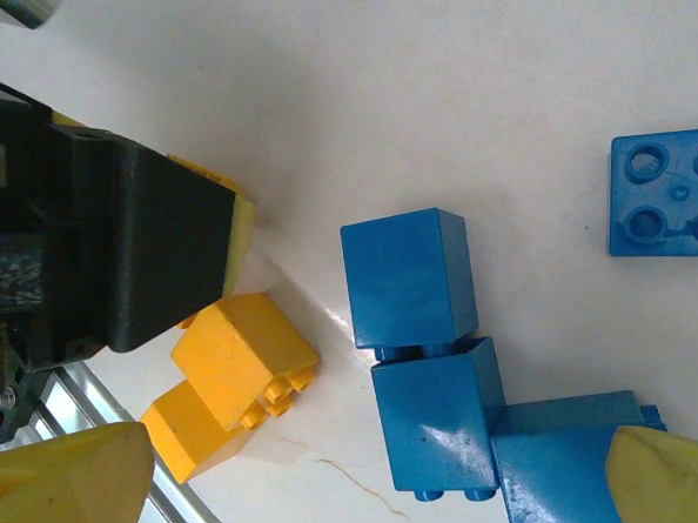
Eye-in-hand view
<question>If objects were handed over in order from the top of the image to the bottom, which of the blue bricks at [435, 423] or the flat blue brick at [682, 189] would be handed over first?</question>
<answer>The flat blue brick</answer>
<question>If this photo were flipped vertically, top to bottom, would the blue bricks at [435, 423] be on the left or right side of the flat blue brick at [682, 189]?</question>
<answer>Left</answer>
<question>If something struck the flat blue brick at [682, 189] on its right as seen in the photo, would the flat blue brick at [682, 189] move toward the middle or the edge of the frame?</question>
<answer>The middle</answer>
